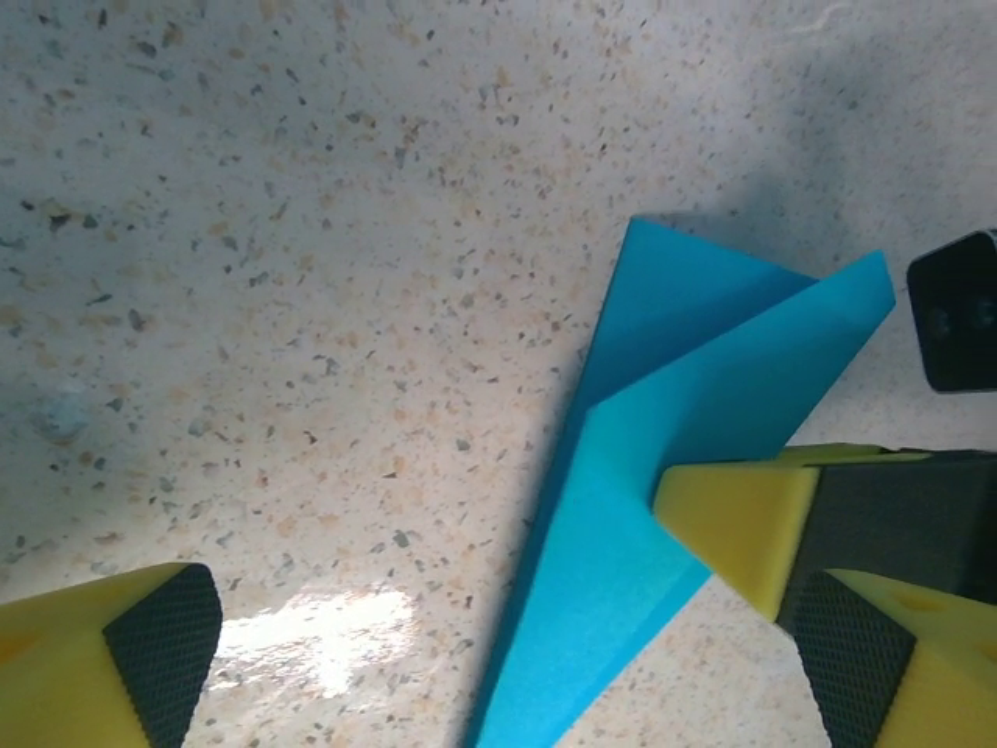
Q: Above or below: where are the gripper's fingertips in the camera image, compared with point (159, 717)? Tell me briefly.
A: The gripper's fingertips appear above point (159, 717) in the camera image.
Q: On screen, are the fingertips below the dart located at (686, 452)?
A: Yes.
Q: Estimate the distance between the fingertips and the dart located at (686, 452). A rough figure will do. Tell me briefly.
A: Distance from the fingertips to the dart located at (686, 452): 4in.
